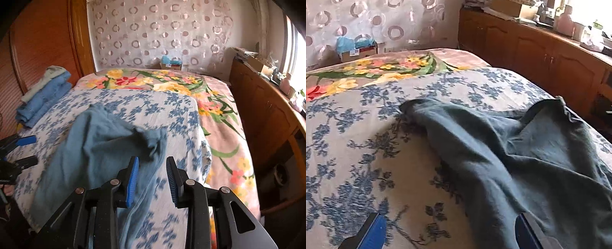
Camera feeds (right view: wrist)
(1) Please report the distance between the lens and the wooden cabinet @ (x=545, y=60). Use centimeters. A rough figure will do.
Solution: about 134 cm
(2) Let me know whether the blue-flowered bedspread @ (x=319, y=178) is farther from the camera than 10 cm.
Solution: yes
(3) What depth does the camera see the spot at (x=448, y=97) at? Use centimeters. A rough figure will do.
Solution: about 32 cm
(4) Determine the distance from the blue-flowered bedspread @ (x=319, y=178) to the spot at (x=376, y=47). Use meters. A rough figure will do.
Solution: about 1.65 m
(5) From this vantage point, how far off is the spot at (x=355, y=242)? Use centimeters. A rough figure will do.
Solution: about 8 cm
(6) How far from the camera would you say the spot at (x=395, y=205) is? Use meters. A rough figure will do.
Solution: about 0.17 m
